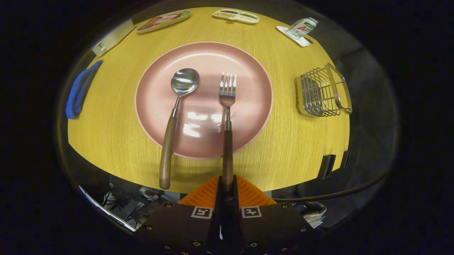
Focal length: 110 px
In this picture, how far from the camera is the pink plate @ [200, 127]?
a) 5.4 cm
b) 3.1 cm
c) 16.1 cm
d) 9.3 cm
c
